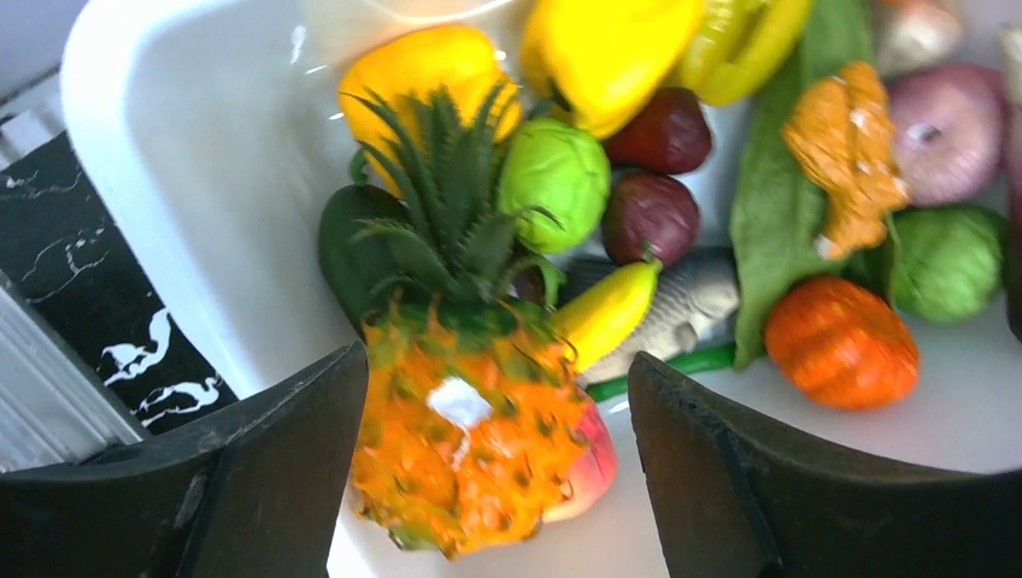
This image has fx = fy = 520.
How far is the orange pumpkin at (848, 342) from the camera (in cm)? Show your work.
Physical size ≈ 6.9 cm
Opposite edges: (800, 391), (886, 305)
Size in pixels = √((886 - 800)² + (391 - 305)²) = 122 px
Distance from the camera = focal length · physical size / size in pixels = 520 · 6.9 / 122 = 29.4 cm
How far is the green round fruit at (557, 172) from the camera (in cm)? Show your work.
Physical size ≈ 6.3 cm
Opposite edges: (534, 250), (572, 126)
Size in pixels = √((572 - 534)² + (250 - 126)²) = 130 px
Distance from the camera = focal length · physical size / size in pixels = 520 · 6.3 / 130 = 25.2 cm
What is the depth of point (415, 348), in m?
0.187
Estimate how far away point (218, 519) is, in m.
0.074
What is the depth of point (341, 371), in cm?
12.7
